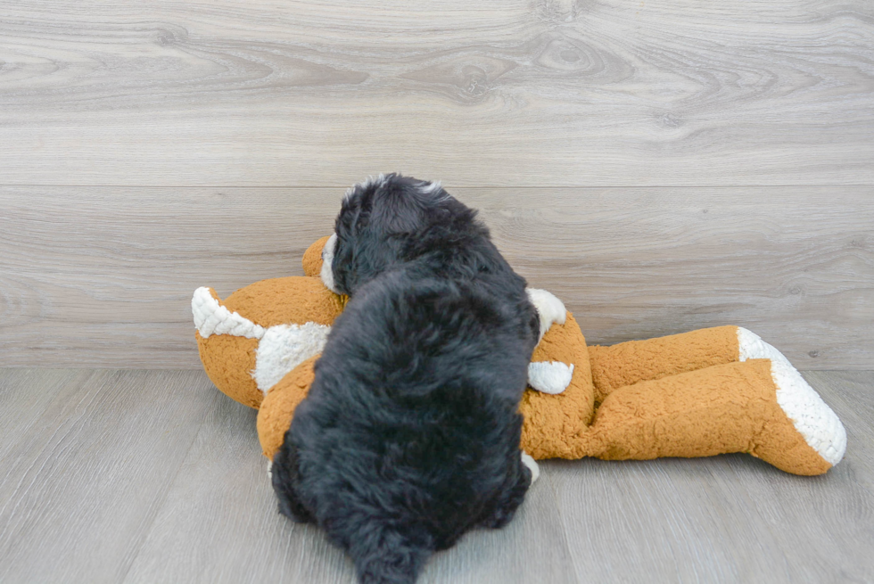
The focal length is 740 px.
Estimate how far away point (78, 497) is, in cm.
65.1
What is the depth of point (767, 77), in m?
0.770
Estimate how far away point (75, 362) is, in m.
0.879
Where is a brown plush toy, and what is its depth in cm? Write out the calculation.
Pixel: (562, 380)
Opposite edges: (196, 335), (843, 429)
Apparent size = √((843 - 196)² + (429 - 335)²) = 654 px
Real size ≈ 61.0 cm
Depth = focal length × real size / apparent size = 740 × 61.0 / 654 = 69.0 cm
